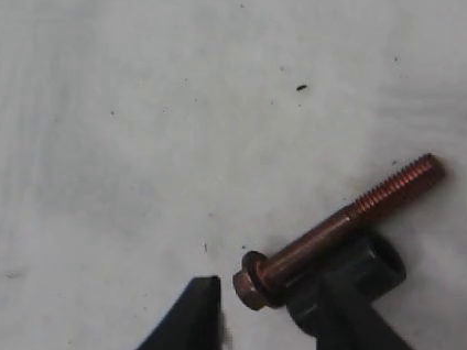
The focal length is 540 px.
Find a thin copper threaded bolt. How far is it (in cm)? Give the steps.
Location: (263, 277)
Edge pixels: (240, 297), (423, 155)
Apparent size = √((423 - 240)² + (297 - 155)²) = 232 px
Real size ≈ 7.1 cm
Distance from the camera = focal length × real size / apparent size = 540 × 7.1 / 232 = 16.5 cm
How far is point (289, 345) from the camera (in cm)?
17.6
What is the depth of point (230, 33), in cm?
17.3
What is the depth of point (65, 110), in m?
0.215
